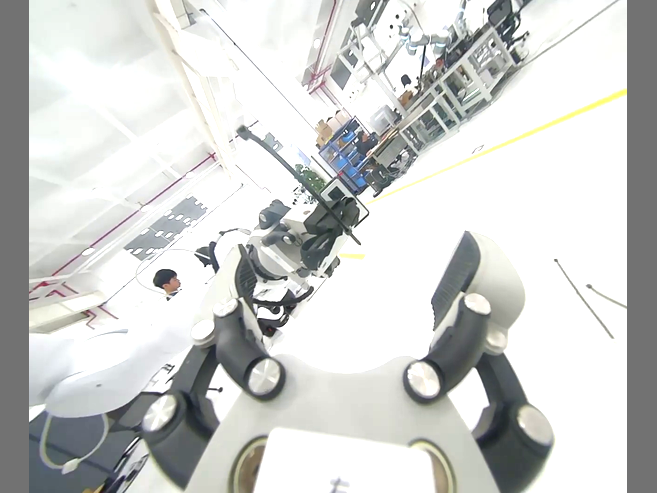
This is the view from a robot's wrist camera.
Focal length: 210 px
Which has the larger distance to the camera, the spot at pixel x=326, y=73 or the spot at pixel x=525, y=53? the spot at pixel x=326, y=73
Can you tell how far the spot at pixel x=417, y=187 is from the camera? about 2.93m
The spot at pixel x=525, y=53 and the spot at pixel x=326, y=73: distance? about 4.21m
